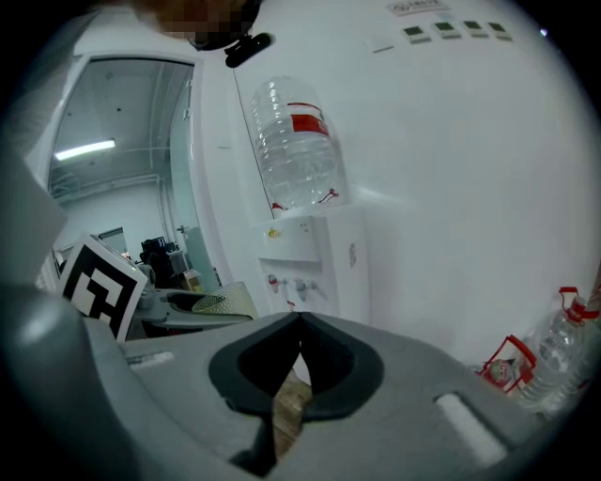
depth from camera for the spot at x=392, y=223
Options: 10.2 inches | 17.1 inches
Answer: 17.1 inches
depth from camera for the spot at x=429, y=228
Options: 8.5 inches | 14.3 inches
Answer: 14.3 inches
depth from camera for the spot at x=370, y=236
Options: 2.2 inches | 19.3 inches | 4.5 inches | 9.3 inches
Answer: 19.3 inches
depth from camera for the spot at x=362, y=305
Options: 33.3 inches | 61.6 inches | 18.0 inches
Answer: 18.0 inches
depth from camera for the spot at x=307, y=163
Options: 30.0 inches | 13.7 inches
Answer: 13.7 inches
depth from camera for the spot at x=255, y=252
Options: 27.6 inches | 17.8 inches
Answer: 17.8 inches
